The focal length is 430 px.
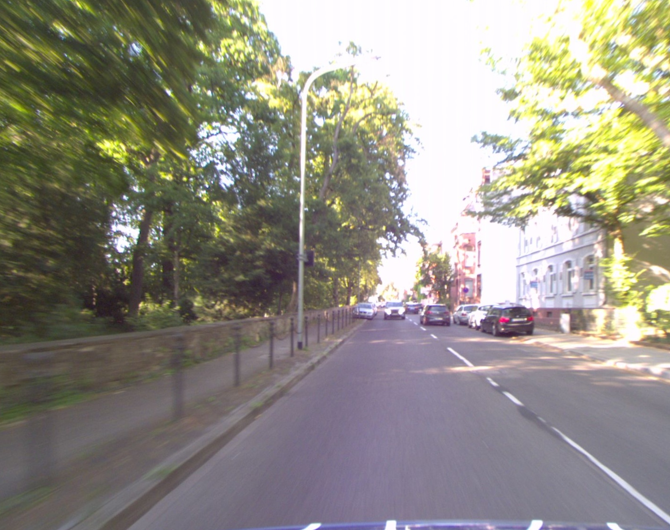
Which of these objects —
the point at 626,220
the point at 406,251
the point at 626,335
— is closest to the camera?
the point at 626,335

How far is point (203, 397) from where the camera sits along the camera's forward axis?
284 inches

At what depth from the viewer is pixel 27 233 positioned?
17691 millimetres

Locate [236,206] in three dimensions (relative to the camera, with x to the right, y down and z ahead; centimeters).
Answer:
(-388, -235, 1905)

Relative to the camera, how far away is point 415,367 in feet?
34.6

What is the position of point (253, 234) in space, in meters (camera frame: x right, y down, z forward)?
(-3.00, -1.13, 17.63)

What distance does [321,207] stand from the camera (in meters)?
23.6

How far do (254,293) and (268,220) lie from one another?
3.15 meters

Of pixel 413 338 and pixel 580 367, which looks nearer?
pixel 580 367

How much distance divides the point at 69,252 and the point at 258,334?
9.99 metres

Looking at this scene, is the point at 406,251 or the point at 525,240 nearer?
the point at 525,240

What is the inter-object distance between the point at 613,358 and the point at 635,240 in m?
11.2

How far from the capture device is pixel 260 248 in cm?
1769

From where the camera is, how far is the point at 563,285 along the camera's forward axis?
2408cm

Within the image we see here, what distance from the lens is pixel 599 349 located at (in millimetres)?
12671

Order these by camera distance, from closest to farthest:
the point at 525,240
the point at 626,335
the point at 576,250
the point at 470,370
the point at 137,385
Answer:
the point at 137,385 < the point at 470,370 < the point at 626,335 < the point at 576,250 < the point at 525,240

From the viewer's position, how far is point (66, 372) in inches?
250

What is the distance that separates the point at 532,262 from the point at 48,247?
27.8m

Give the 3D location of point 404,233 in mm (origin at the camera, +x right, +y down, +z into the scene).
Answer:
(5482, -2292, 32347)

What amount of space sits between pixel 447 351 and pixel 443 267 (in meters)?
46.6

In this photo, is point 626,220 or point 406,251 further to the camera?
point 406,251

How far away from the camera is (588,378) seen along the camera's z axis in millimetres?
8424

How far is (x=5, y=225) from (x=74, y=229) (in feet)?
10.6
